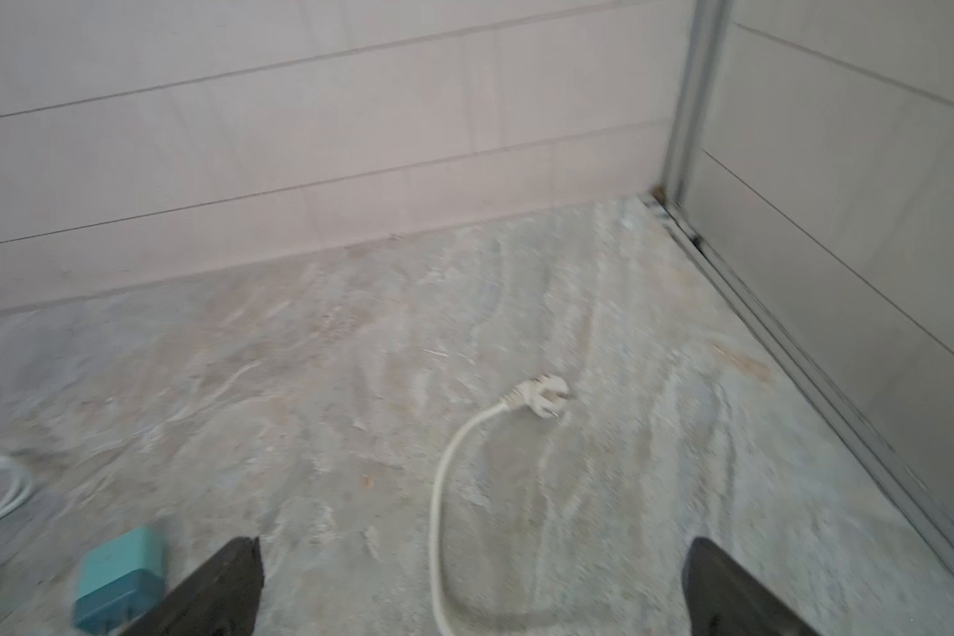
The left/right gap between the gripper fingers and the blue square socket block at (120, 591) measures 8.3 in to the left.
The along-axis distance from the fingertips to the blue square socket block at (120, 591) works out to 4.3 in.
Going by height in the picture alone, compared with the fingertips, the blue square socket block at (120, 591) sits lower.
